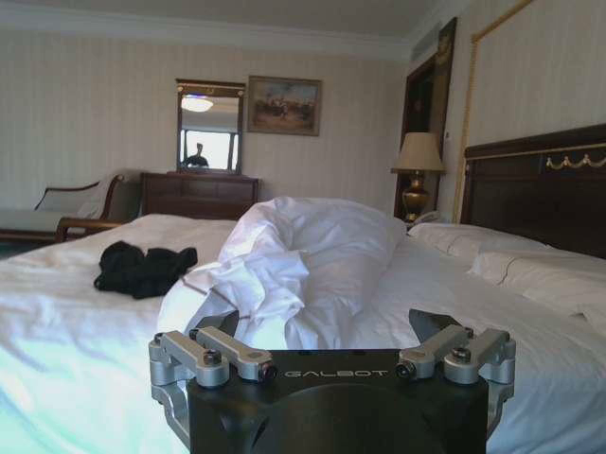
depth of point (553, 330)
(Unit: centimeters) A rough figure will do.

90

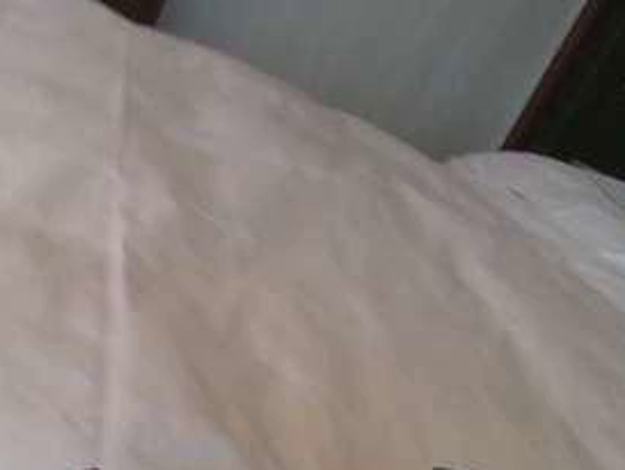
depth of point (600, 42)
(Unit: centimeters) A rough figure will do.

358

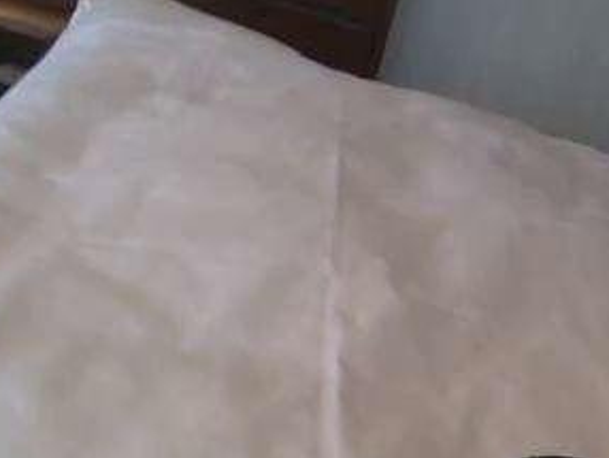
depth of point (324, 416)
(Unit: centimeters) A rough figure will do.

45

